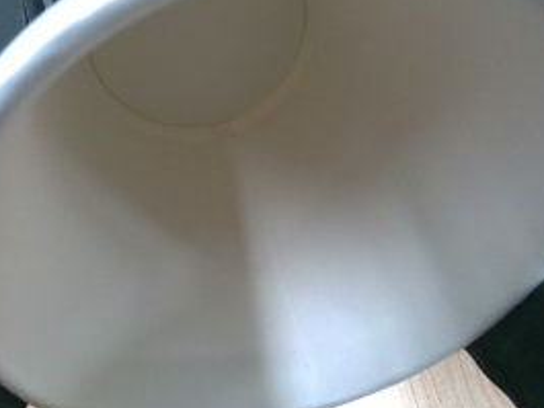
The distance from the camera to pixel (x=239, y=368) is 8.8 cm.
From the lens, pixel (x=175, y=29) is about 9.7 cm away.
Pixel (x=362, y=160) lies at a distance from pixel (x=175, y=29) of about 5.0 cm.
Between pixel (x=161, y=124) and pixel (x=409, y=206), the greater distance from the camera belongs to pixel (x=161, y=124).
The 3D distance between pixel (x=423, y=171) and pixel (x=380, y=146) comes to 1.1 cm.
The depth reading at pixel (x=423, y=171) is 8.9 cm.
